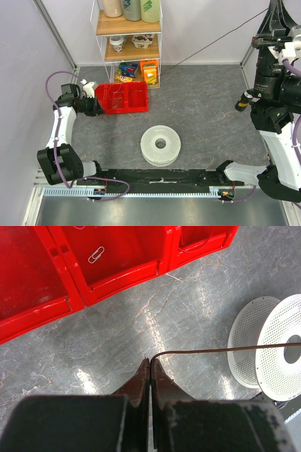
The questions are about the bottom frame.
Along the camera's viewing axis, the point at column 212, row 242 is 26.6 cm out.
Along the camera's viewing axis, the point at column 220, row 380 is 36.8 cm out.
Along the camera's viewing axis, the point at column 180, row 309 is 31.1 cm out.
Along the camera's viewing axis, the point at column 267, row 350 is 30.8 cm out.
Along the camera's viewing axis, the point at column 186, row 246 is 25.0 cm out.
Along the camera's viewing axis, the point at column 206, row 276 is 32.0 cm out.
